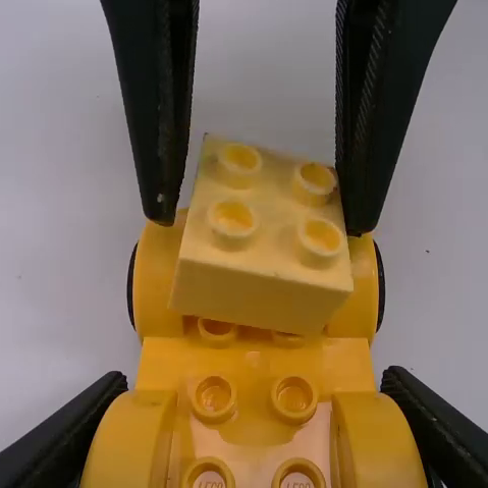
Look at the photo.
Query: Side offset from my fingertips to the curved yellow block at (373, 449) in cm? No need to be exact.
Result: 2 cm right
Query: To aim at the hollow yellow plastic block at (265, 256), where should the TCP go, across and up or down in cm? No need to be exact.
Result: 0 cm right and 4 cm up
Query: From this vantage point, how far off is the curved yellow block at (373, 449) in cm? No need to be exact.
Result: roughly 7 cm
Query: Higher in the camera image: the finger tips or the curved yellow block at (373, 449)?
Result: the finger tips
